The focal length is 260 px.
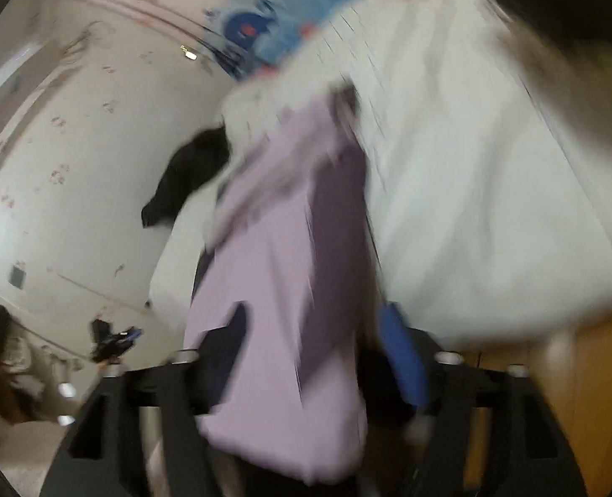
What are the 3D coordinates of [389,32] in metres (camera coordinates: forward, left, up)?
(0.482, -0.217, 0.572)

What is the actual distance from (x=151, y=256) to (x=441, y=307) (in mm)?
1289

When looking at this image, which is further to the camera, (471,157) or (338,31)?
(338,31)

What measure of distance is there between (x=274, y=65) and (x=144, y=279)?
1219 millimetres

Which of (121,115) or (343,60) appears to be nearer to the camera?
(343,60)

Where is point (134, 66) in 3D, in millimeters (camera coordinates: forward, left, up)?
(1080, 1128, 1162)

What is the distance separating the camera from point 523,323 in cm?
18.4

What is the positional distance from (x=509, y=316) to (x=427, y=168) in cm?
21.0

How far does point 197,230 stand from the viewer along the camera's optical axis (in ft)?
2.995

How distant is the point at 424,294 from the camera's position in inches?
10.95

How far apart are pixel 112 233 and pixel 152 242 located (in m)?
0.230

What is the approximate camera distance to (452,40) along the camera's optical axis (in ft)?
1.027

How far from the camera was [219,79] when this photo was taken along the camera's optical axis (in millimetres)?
1260

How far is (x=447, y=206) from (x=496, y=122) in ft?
0.433

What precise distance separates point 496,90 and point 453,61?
0.130 metres

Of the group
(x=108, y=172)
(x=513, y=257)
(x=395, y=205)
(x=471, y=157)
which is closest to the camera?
(x=513, y=257)

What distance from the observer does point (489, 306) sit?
0.712 feet

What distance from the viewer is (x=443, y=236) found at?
0.269 meters

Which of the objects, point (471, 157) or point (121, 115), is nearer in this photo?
point (471, 157)

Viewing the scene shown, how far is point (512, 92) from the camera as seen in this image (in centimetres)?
20.6

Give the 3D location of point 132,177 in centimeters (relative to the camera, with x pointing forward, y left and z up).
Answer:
(111.9, 93.0, 36.9)

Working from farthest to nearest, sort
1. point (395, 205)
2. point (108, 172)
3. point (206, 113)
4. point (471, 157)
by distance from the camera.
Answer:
point (206, 113) → point (108, 172) → point (395, 205) → point (471, 157)

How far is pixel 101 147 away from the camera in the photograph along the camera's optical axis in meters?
0.999
